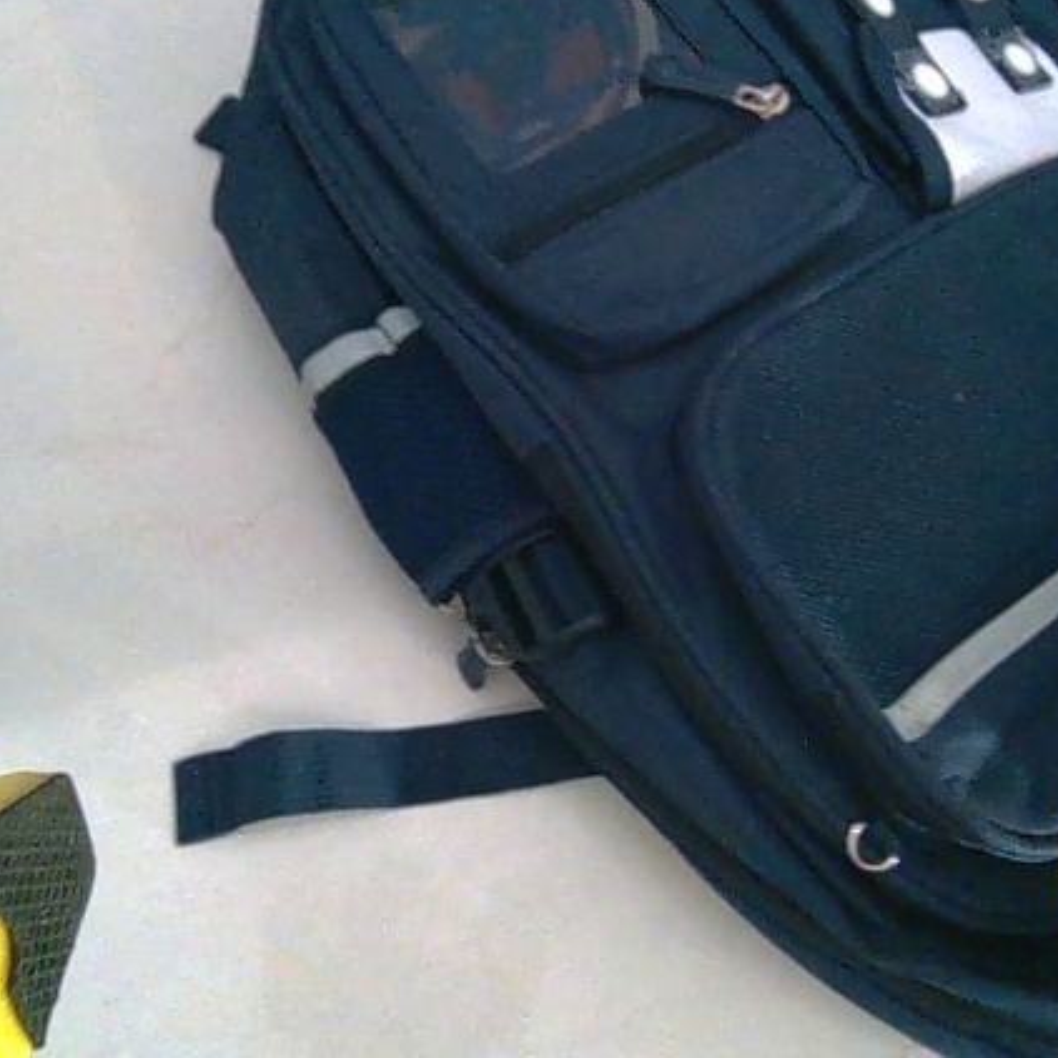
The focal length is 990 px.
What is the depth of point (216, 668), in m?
0.321
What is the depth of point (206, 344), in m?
0.366
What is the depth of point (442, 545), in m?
0.295
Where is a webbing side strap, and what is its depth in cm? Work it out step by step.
Position in the image: (372, 765)
Edges: (372, 731), (385, 807)
Span in the image = √((385 - 372)² + (807 - 731)²) = 77 px
True span ≈ 2.4 cm
Distance = focal length · true span / span in the image = 990 · 2.4 / 77 = 30.9 cm
